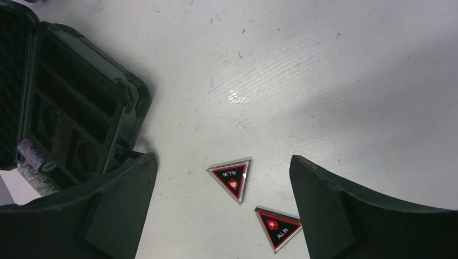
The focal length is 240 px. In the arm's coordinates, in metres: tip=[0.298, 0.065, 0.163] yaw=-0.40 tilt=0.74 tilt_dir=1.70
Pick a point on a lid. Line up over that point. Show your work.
Lid: pixel (19, 20)
Where the gripper would land: (278, 114)
Error right in the image ≈ -0.386 m
Error up in the image ≈ 0.127 m
Image right, in the arm's axes = (cos(yaw), sin(yaw)) = (cos(-0.40), sin(-0.40)) = (0.921, -0.389)
Image up, in the arm's axes = (-sin(yaw), cos(yaw)) = (0.389, 0.921)
Move = error right × image right + error up × image up = -0.386 × (0.921, -0.389) + 0.127 × (0.389, 0.921) = (-0.306, 0.267) m
New position = tip + move = (0.298, 0.065) + (-0.306, 0.267) = (-0.008, 0.332) m
Length of the move = √((-0.306)² + 0.267²) = 0.406 m
Lined up to begin with (within 0.02 m)? 0.406 ≥ 0.02, so no
